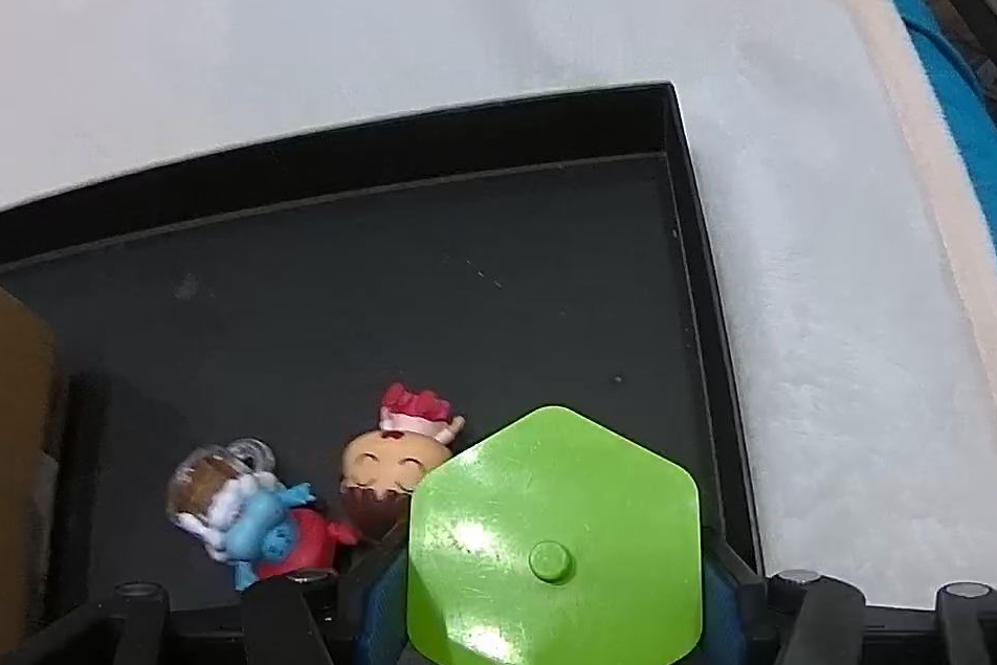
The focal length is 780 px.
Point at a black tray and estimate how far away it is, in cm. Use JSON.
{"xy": [512, 260], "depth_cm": 26.7}
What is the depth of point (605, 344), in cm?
24.9
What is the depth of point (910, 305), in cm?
23.9
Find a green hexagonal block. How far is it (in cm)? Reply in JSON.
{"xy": [559, 538], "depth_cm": 12.3}
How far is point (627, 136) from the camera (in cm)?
27.5
